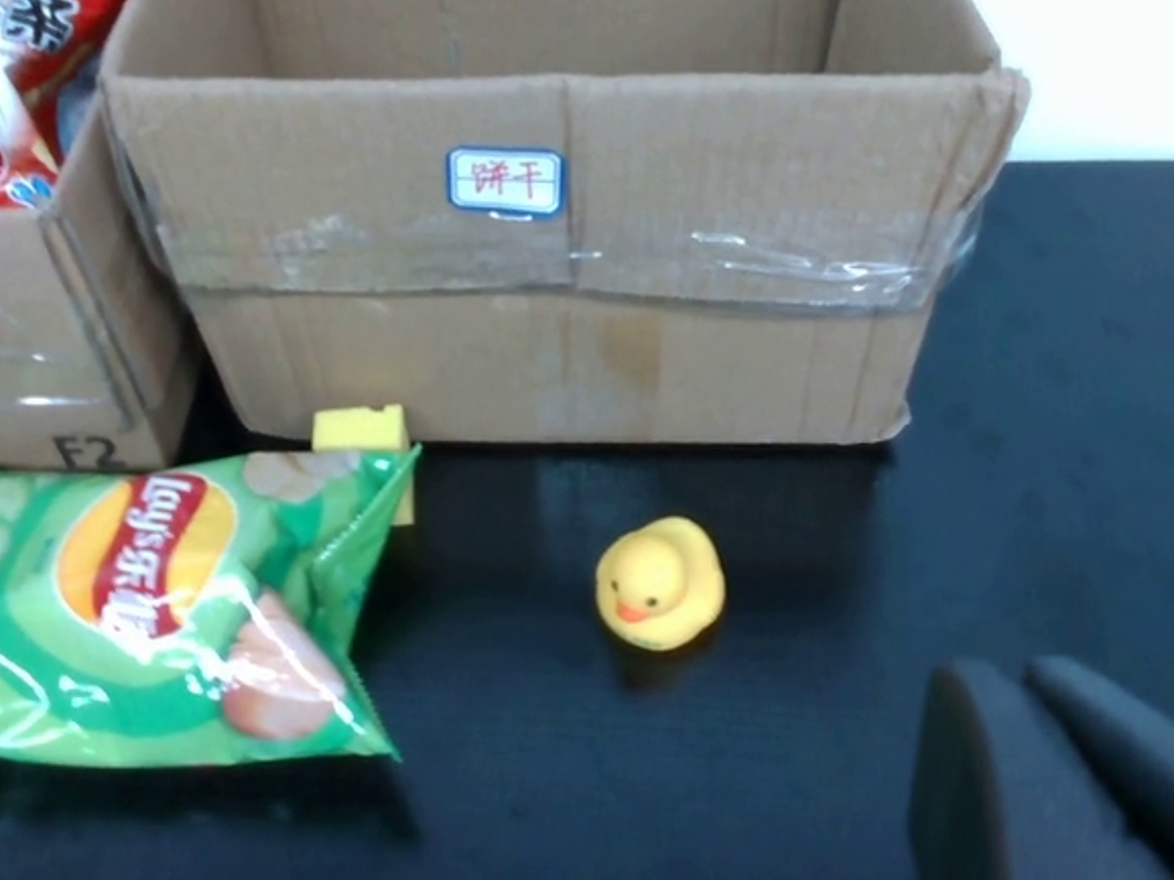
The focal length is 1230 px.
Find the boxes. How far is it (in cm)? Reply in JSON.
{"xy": [545, 342], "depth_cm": 47.5}
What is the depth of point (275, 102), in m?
0.392
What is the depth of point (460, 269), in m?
0.439
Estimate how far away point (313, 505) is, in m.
0.438
